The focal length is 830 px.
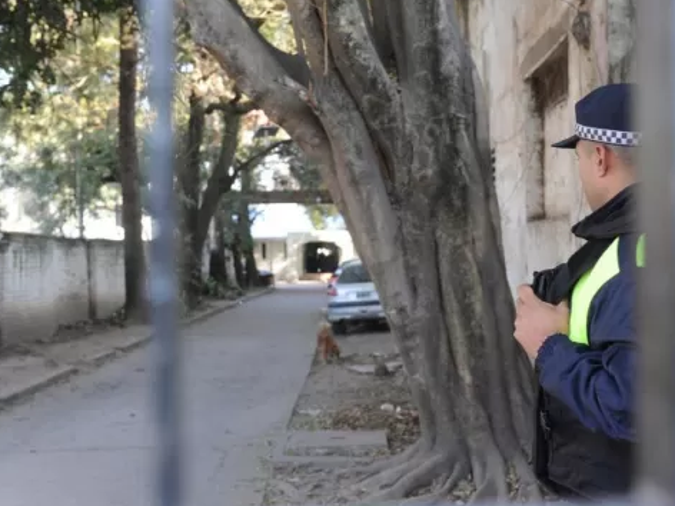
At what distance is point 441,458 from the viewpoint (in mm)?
5532

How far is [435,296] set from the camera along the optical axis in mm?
5447

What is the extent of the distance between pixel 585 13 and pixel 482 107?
945 millimetres

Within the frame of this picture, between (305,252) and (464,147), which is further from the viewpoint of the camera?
(305,252)

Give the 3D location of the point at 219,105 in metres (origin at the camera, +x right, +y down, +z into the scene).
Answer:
(-2.70, -3.38, 19.17)

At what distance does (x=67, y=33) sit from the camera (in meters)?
11.8

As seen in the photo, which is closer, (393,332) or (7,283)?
(393,332)

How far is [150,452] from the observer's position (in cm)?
129

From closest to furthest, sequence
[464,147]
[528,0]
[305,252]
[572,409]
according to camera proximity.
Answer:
[572,409] < [464,147] < [528,0] < [305,252]

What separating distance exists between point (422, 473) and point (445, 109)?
2382mm

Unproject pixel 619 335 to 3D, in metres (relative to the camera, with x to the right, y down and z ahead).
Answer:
(0.63, 0.18, 1.86)

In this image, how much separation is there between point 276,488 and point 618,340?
438 cm

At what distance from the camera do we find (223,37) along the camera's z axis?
5299 mm

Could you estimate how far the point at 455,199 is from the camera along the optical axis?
540 cm

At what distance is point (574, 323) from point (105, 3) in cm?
1076

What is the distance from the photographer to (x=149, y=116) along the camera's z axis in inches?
50.0

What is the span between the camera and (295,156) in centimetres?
2990

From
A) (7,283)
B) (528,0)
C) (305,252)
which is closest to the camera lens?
(528,0)

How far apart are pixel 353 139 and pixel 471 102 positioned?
0.92 metres

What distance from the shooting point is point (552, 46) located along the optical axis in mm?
6777

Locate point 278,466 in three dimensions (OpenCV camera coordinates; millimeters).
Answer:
(-452, 1631, 6373)

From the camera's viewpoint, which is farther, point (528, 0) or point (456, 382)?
point (528, 0)

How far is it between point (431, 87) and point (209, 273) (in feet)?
82.0
